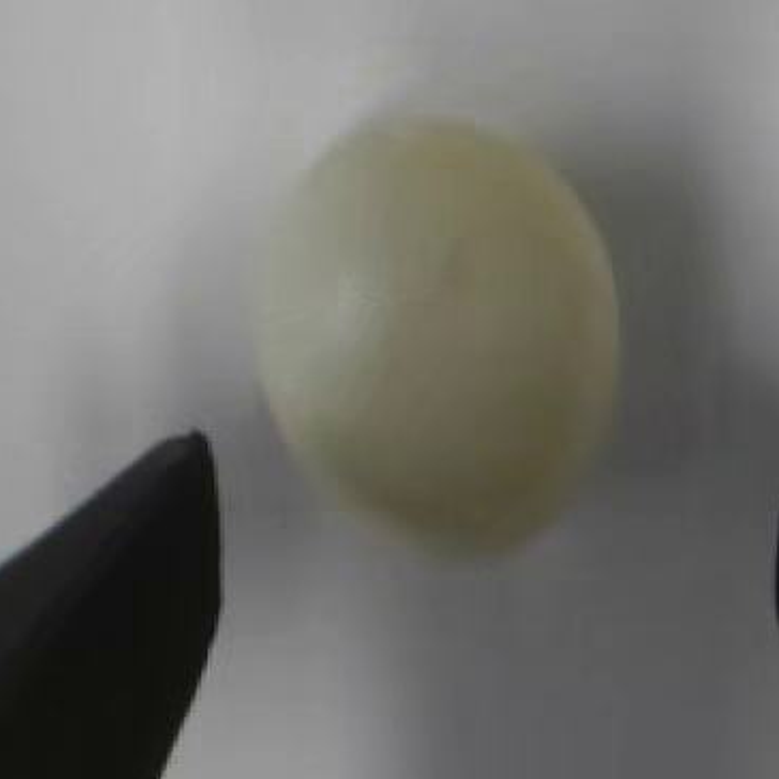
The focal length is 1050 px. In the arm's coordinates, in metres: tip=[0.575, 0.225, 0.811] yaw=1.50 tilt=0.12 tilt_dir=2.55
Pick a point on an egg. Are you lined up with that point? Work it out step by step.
Egg: pixel (437, 364)
Spot straight below the gripper: (500, 526)
Error right in the image ≈ -0.006 m
Error up in the image ≈ 0.021 m
Image right, in the arm's axes = (cos(yaw), sin(yaw)) = (cos(1.50), sin(1.50)) = (0.071, 0.997)
Image up, in the arm's axes = (-sin(yaw), cos(yaw)) = (-0.997, 0.071)
Move = error right * image right + error up * image up = -0.006 * (0.071, 0.997) + 0.021 * (-0.997, 0.071) = (-0.021, -0.004) m
Target = tip + move = (0.575, 0.225) + (-0.021, -0.004) = (0.554, 0.221) m
Length of the move = sqrt((-0.021)^2 + (-0.004)^2) = 0.021 m
Lined up (within 0.02 m)? 0.021 >= 0.02, so no
